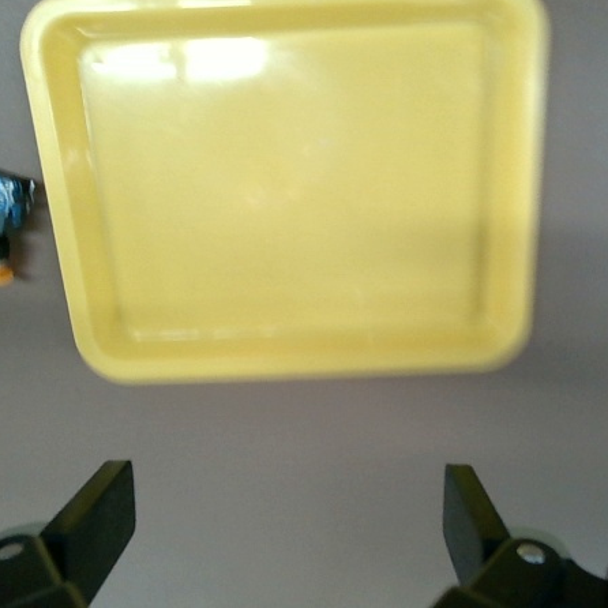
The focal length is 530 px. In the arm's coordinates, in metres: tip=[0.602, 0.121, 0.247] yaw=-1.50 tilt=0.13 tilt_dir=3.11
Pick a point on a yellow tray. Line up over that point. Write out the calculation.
Yellow tray: pixel (291, 165)
Where the gripper would land: (316, 281)
Error right in the image: about -0.017 m
Error up in the image: about 0.087 m
Image right, in the arm's axes = (cos(yaw), sin(yaw)) = (cos(-1.50), sin(-1.50)) = (0.071, -0.997)
Image up, in the arm's axes = (-sin(yaw), cos(yaw)) = (0.997, 0.071)
Move = error right * image right + error up * image up = -0.017 * (0.071, -0.997) + 0.087 * (0.997, 0.071) = (0.086, 0.023) m
New position = tip + move = (0.602, 0.121) + (0.086, 0.023) = (0.688, 0.144) m
Length of the move = sqrt(0.086^2 + 0.023^2) = 0.089 m
Lined up before moving (within 0.02 m)? 0.089 >= 0.02, so no
